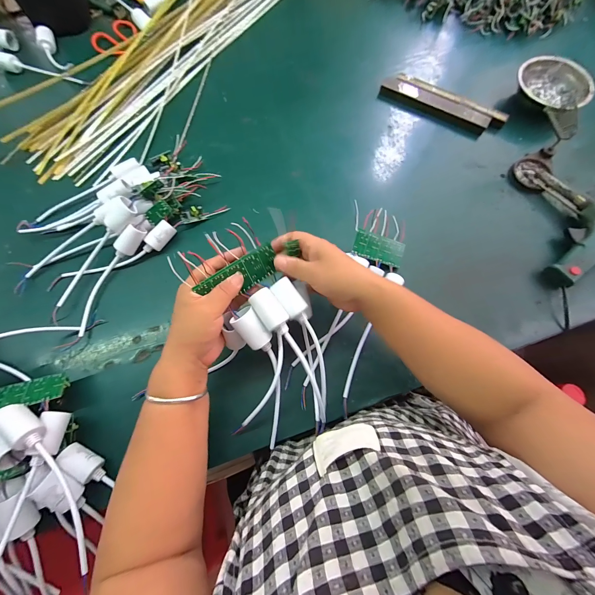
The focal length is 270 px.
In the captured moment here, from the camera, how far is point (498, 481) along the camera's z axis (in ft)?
0.615

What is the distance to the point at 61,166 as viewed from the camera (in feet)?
1.520

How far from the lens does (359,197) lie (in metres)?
0.465

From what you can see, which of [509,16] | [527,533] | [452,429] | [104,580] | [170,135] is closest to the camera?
[527,533]

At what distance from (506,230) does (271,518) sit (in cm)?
49.6

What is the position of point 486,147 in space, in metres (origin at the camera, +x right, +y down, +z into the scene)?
(0.339, -0.269, 0.487)

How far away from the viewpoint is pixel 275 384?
31.8cm

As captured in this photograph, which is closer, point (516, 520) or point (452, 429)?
point (516, 520)

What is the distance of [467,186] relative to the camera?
45.7 cm

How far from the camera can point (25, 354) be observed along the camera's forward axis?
37.1 centimetres

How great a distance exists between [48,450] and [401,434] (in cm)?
36.2

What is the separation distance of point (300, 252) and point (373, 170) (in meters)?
0.274

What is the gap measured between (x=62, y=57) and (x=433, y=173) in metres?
0.769

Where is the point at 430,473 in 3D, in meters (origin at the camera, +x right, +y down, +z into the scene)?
(0.097, 0.127, 0.197)

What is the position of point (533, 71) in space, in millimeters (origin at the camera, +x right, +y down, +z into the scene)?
(426, -408, 490)

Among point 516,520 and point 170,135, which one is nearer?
point 516,520

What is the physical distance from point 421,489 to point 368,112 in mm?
587

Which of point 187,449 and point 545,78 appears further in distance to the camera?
point 545,78

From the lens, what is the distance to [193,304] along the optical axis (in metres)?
0.277

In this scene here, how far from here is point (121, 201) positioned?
37.6 cm

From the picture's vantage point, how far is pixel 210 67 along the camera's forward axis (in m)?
0.526

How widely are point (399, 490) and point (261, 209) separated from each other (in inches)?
15.90

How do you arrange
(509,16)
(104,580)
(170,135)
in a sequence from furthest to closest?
(509,16), (170,135), (104,580)
